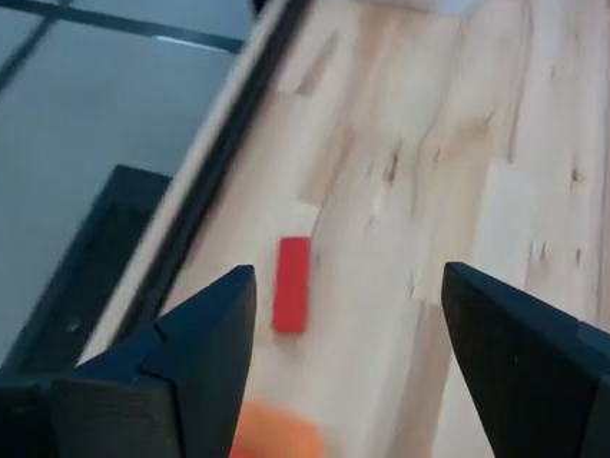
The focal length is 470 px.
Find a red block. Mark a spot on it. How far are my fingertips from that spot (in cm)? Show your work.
Where the fingertips would meet: at (348, 286), depth ≈ 11.0 cm
Red block: at (292, 274), depth ≈ 36.9 cm
Ahead = object depth - fingertip depth = 36.9 - 11.0 = 25.9 cm
Right of the fingertips ≈ -2.0 cm
Down from the fingertips ≈ 3.6 cm
Total distance = √(ahead² + right² + down²) = √(25.9² + (-2.0)² + 3.6²) = 26.2 cm
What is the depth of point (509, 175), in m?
0.41
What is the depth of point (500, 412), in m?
0.08
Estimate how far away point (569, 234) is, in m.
0.38
